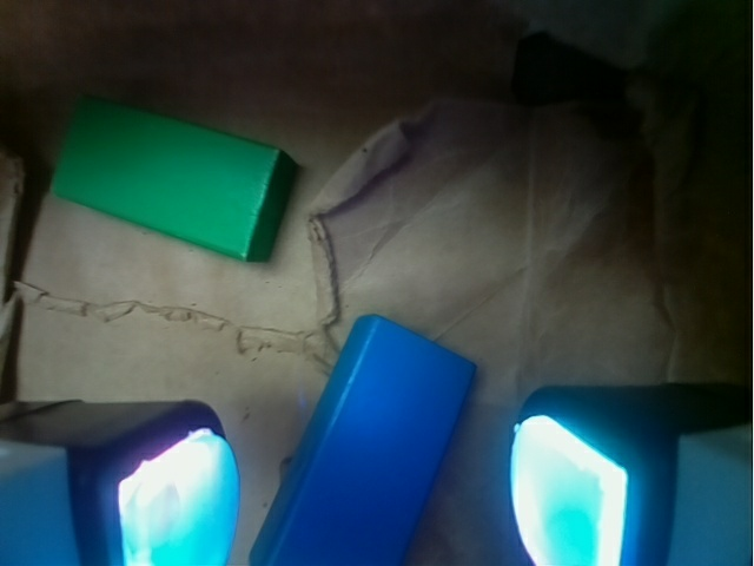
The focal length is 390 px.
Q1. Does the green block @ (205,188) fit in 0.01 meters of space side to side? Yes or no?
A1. no

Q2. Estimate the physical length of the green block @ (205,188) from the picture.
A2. 0.063 meters

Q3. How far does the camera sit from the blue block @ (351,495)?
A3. 0.083 meters

